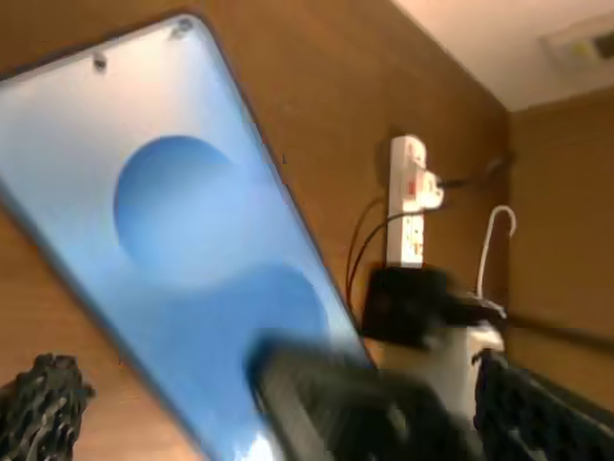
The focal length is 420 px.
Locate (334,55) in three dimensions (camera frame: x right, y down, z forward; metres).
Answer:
(0.034, -0.221, 0.528)

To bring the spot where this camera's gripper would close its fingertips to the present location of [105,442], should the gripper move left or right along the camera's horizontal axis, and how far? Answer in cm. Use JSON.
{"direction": "left", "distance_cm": 15.0}

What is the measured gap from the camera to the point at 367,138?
1.865ft

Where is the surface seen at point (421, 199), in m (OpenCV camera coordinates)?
(0.150, -0.041, 0.558)

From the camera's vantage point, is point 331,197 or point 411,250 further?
point 411,250

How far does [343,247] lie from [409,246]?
0.115m

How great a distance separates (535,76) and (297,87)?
0.559 meters

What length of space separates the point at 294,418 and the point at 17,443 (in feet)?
0.268

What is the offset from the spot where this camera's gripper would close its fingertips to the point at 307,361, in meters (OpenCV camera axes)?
(0.007, 0.011, 0.047)

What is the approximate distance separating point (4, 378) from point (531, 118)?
3.287ft

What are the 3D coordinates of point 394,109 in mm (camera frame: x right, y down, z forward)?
(128, -178, 620)

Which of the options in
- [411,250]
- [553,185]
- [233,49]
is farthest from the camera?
[553,185]

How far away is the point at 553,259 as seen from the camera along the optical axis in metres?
0.832

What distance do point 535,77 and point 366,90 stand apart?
43.1 centimetres

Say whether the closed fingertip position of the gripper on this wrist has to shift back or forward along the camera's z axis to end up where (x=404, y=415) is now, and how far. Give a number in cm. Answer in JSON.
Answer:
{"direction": "forward", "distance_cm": 6.1}

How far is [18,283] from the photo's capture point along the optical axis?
0.276 meters

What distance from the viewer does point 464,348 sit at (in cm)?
19.2

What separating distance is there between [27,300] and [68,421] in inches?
9.52

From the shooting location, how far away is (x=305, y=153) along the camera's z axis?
482mm

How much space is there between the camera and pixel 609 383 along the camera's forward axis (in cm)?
73.4

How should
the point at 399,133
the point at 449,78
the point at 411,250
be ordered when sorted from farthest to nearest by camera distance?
the point at 449,78 → the point at 399,133 → the point at 411,250

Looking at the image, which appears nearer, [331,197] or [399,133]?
[331,197]

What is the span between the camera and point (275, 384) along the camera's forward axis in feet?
0.436

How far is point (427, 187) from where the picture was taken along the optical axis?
560 mm

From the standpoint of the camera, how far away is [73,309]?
0.300m

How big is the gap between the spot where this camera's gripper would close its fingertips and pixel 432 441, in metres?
0.094

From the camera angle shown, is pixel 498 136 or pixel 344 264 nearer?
pixel 344 264
